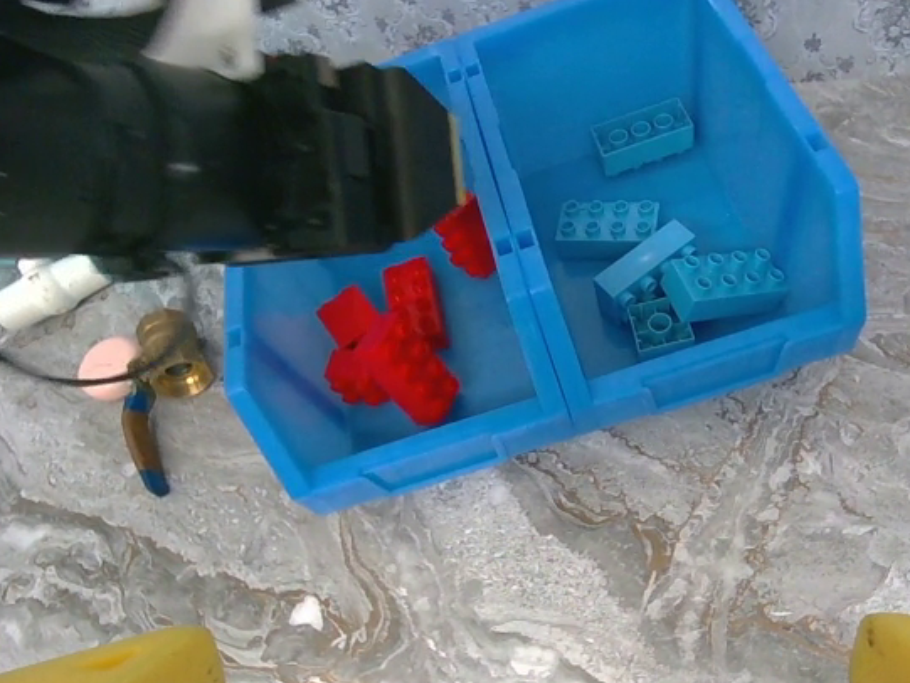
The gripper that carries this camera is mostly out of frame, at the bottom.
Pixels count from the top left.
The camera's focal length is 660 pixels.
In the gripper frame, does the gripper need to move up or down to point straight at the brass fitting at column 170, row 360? Down.
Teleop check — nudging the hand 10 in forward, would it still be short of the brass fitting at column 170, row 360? Yes.
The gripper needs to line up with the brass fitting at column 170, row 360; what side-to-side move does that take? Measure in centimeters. 23.7 cm to the left.
